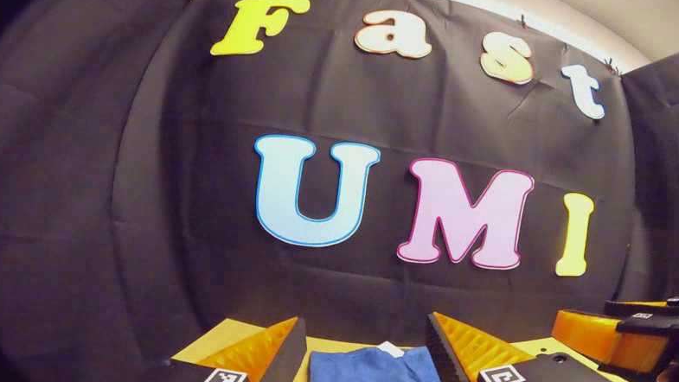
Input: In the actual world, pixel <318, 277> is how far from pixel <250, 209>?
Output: approx. 264 millimetres
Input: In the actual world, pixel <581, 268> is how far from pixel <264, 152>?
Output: approx. 978 millimetres
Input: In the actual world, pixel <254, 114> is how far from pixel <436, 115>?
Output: approx. 475 millimetres
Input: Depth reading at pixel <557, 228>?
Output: approx. 583 millimetres
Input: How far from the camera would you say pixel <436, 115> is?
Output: approx. 656 millimetres
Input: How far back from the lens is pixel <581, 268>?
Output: approx. 546 millimetres
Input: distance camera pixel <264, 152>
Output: approx. 682 millimetres
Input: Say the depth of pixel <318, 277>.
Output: approx. 668 millimetres
